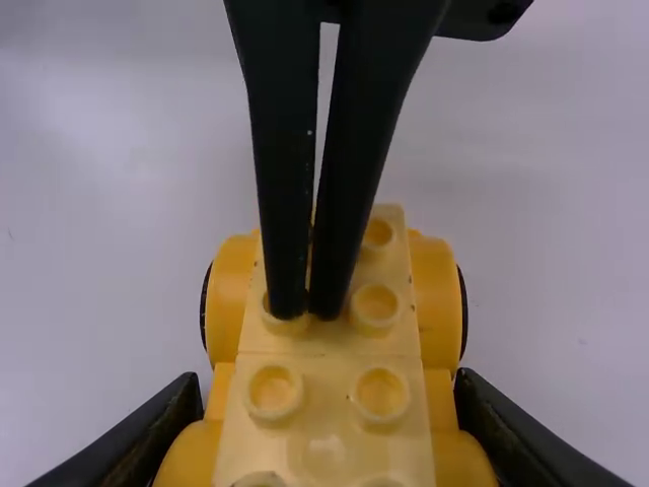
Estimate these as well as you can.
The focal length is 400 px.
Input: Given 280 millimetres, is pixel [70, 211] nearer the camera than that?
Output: Yes
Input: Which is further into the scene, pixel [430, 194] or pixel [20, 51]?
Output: Pixel [20, 51]
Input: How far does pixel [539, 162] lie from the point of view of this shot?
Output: 156 millimetres
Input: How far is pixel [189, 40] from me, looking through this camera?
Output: 232 millimetres
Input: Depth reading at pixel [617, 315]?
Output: 114 millimetres
